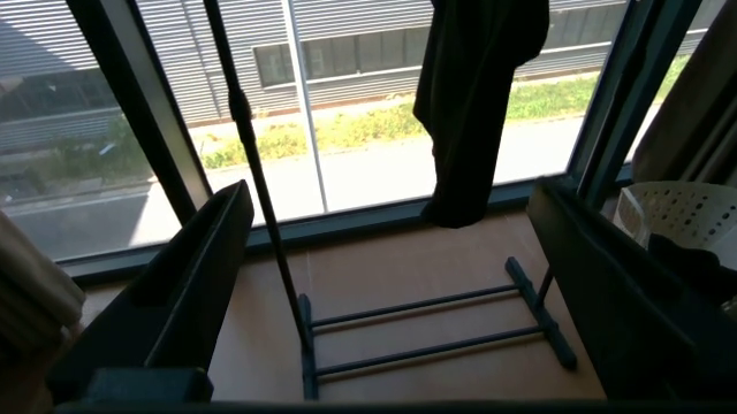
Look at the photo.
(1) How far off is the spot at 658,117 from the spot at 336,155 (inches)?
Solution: 47.7 in
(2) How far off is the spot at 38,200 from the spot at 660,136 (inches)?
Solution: 87.9 in
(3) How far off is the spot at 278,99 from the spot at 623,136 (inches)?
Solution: 50.1 in
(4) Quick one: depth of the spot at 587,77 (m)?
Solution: 1.329 m
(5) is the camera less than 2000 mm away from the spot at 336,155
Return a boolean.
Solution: true
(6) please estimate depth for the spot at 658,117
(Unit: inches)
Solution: 54.7 in
